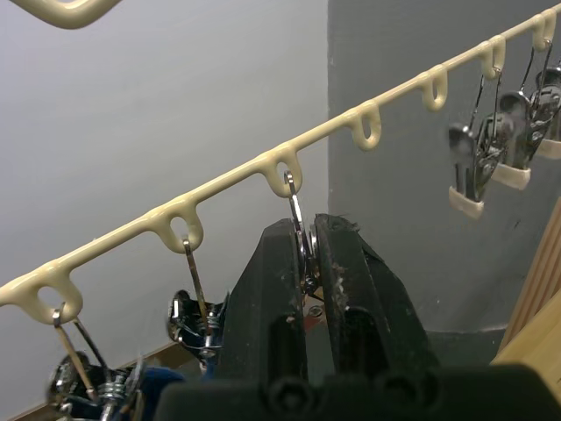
So how much further back is pixel (x=543, y=269) than pixel (x=250, y=283), then?
A: 0.345 m
B: 0.086 m
C: 0.172 m
Answer: A
Find which of pixel (x=418, y=84) and pixel (x=344, y=70) lies farther from the camera.
A: pixel (x=418, y=84)
B: pixel (x=344, y=70)
Answer: B
From the camera, how far is pixel (x=344, y=275)?
A: 0.049 m
B: 0.072 m
Answer: B
How far is pixel (x=543, y=269) to pixel (x=250, y=283)?
A: 0.245 m
B: 0.480 m
Answer: B
How far back from pixel (x=289, y=285) is pixel (x=313, y=53) along the optical axis?
A: 0.423 m
B: 0.809 m
Answer: B
Tell me the distance between pixel (x=313, y=53) and pixel (x=418, y=84).
A: 1.144 m
B: 0.789 m
Answer: B
